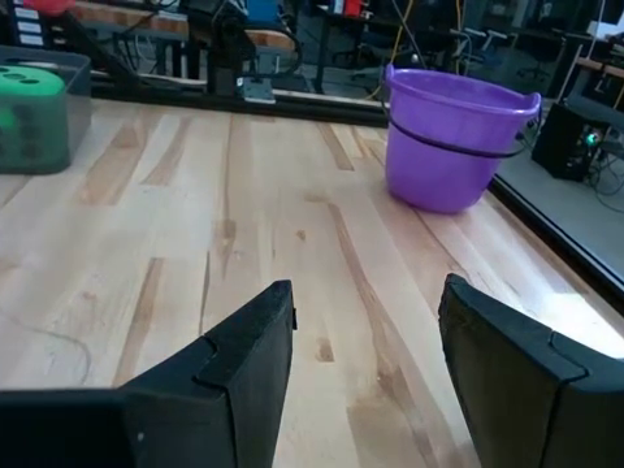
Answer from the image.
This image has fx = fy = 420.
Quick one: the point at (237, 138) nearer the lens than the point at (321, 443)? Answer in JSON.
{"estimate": false}
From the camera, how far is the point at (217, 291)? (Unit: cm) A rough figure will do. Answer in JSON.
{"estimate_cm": 32}
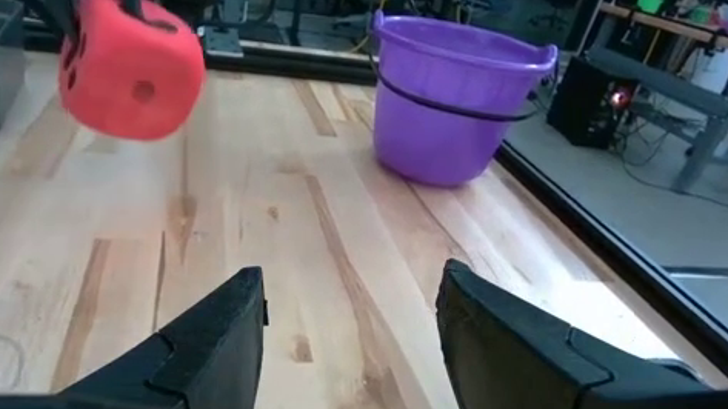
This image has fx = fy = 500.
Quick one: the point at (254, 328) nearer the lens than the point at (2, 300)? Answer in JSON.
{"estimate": true}
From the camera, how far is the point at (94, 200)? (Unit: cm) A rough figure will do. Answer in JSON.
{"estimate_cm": 36}
